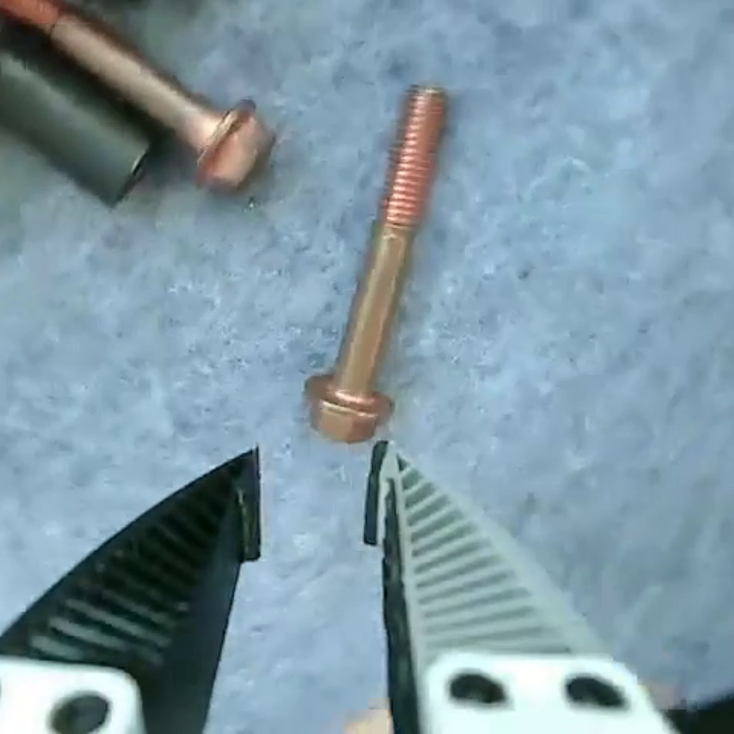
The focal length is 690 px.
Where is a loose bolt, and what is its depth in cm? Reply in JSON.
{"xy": [375, 292], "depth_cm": 14.5}
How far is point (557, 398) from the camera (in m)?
0.158
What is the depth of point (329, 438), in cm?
15.5
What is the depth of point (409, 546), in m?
0.098
